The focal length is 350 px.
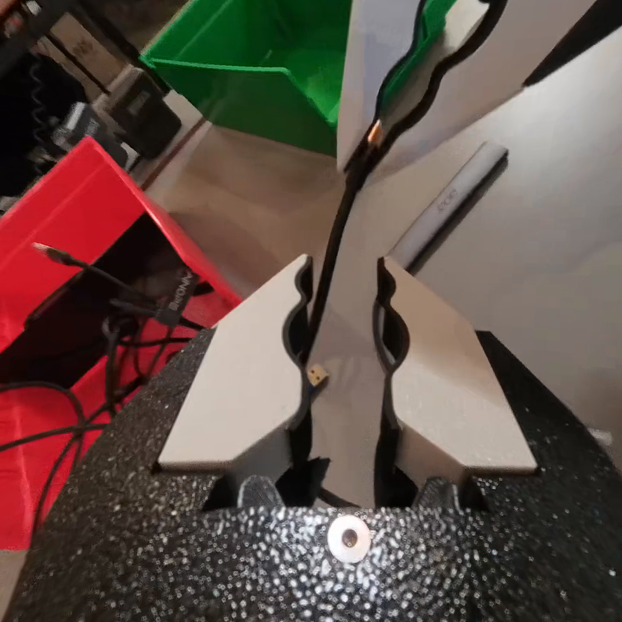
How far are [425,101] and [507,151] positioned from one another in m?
0.173

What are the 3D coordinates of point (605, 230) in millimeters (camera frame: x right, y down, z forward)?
(182, -50, 197)

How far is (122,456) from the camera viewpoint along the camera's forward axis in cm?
6.9

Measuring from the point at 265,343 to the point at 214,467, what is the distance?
0.106 ft

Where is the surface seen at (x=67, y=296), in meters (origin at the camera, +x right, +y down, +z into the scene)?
(-0.202, -0.014, 0.320)

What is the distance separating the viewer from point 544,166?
232mm

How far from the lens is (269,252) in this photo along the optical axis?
334 mm

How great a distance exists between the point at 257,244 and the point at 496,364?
0.293m

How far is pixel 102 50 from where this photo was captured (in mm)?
3217

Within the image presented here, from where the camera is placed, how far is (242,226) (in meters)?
0.368

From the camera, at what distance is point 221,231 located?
1.257 feet

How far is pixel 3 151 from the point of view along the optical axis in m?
1.608

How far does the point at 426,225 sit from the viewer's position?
248mm

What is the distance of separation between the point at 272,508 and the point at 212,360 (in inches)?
1.59

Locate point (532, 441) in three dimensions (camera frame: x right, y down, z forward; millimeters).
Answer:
(43, 25, 64)

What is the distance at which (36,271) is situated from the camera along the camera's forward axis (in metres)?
0.420
